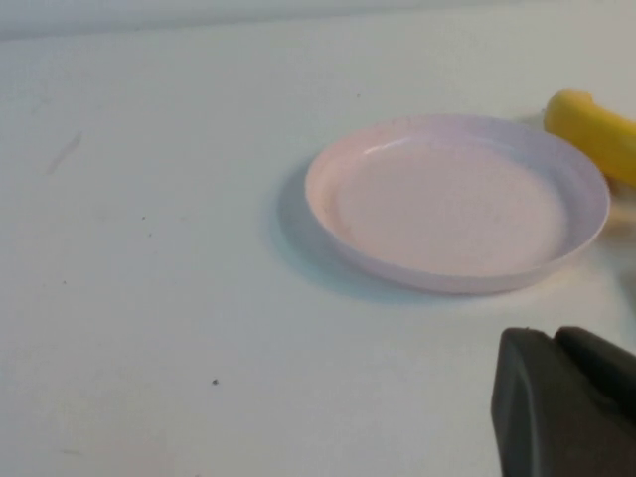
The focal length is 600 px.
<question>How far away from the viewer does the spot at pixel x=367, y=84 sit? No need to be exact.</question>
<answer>22 in</answer>
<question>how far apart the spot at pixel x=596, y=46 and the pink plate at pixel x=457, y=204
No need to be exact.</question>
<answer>13 in</answer>
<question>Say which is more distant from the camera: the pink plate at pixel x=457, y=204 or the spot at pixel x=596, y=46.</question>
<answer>the spot at pixel x=596, y=46</answer>
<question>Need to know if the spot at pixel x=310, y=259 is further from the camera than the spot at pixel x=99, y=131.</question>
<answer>no</answer>
